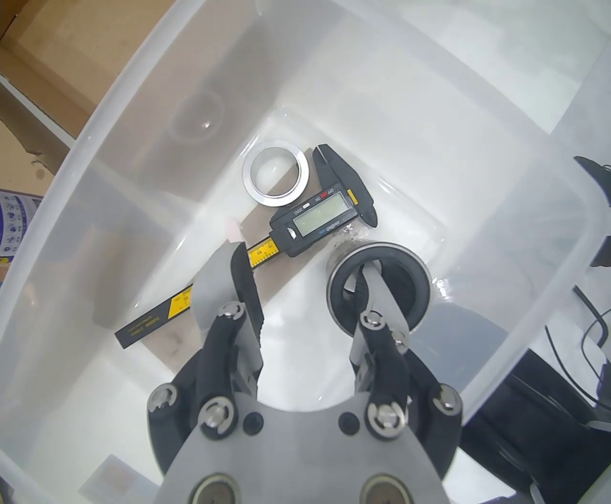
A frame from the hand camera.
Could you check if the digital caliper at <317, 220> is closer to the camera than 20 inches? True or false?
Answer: true
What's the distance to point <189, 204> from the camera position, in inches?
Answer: 7 inches
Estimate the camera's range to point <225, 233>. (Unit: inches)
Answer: 7 inches
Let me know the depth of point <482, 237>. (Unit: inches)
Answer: 7 inches
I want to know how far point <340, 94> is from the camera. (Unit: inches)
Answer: 7 inches
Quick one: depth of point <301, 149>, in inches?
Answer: 7 inches
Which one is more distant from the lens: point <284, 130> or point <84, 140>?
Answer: point <284, 130>
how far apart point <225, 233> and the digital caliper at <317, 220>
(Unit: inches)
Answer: 3 inches
